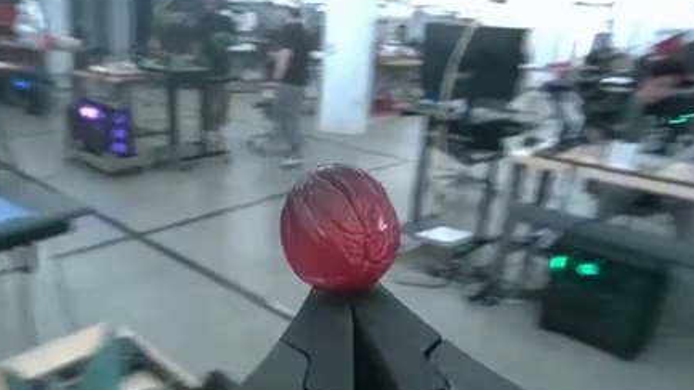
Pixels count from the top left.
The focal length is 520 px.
For the surface at [683, 116] versus the red bumpy berry at [340, 228], closer to the camera is the red bumpy berry at [340, 228].
As the crow flies, the surface at [459, 198] to the red bumpy berry at [340, 228] is 15.0 feet.
The camera is separated from the surface at [154, 132] by 18.3 feet.
The camera depth at the surface at [161, 252] is 10.9 feet.
Of the two, the surface at [497, 255] and the surface at [112, 55], the one nearest the camera is the surface at [497, 255].
By my estimate, the surface at [221, 158] is 18.4 feet from the camera.
